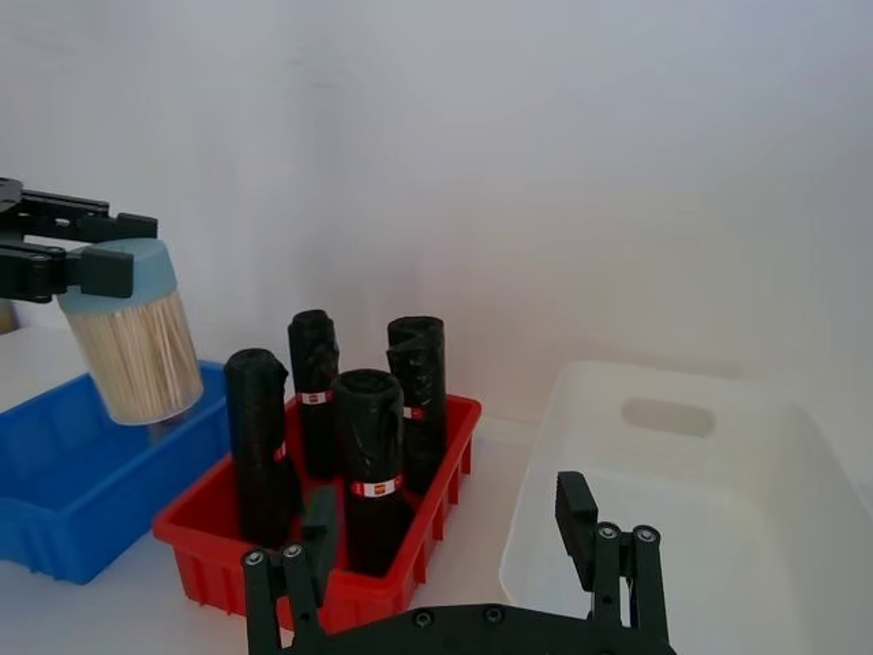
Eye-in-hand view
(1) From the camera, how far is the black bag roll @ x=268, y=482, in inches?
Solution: 15.6 inches
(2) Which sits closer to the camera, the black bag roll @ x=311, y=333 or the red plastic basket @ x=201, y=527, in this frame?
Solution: The red plastic basket
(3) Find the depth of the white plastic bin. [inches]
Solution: 16.3 inches
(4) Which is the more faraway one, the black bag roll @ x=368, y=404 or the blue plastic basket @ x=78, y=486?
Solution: The blue plastic basket
